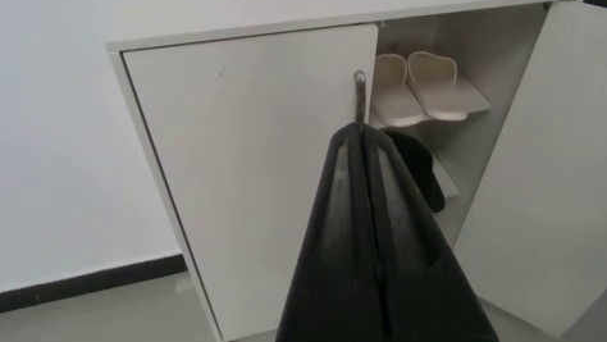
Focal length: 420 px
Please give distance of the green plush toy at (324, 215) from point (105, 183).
I can't find the green plush toy in this picture.
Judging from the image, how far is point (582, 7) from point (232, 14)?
I get 401 millimeters.
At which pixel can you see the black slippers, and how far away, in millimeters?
(432, 177), 834 millimeters
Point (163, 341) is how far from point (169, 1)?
About 821 millimeters apart.
